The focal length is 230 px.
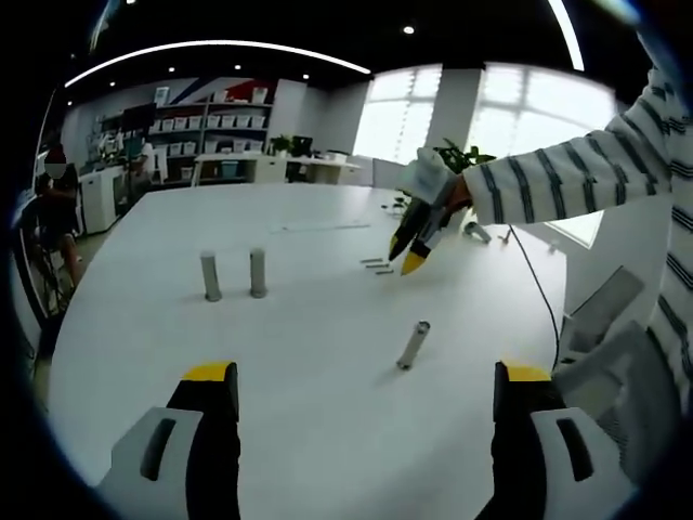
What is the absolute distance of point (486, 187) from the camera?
11.59 inches

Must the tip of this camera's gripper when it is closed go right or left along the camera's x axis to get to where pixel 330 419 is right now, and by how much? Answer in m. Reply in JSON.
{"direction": "left", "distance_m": 0.031}

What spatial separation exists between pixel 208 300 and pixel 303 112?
568.8 cm

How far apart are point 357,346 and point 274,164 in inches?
110.86

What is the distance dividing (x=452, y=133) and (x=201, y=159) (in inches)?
121.86

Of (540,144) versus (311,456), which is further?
(540,144)

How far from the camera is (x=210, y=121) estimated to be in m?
3.164

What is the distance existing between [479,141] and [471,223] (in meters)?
2.074

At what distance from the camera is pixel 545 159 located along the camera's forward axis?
23.4cm

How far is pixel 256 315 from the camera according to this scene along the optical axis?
0.256 metres

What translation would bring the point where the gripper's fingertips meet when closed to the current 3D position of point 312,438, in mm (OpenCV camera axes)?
(-45, 84, 31)

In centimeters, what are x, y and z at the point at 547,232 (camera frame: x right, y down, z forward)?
(186.3, -33.1, 174.6)

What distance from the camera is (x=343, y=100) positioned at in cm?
415.1

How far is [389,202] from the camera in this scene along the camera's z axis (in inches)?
41.69

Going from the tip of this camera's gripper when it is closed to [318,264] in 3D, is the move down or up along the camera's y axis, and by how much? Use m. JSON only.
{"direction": "up", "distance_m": 0.059}

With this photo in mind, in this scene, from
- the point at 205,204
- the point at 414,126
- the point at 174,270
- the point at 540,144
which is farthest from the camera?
the point at 414,126

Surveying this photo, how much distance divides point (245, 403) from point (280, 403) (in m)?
0.033

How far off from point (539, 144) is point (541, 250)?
1520 mm

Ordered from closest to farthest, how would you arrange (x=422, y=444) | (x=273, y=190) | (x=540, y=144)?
(x=422, y=444)
(x=273, y=190)
(x=540, y=144)

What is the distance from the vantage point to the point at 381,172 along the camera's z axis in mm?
1423

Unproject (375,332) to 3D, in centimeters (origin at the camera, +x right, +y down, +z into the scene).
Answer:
(1.6, 8.4, 28.1)

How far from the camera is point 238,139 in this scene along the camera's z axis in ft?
12.371

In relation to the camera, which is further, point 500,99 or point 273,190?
point 500,99

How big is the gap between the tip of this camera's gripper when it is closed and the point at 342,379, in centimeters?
11.1

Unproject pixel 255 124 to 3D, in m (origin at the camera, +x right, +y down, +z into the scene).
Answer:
(-2.255, -2.959, 3.764)

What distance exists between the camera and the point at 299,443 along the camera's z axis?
0.455 feet

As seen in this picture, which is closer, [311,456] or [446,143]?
[311,456]
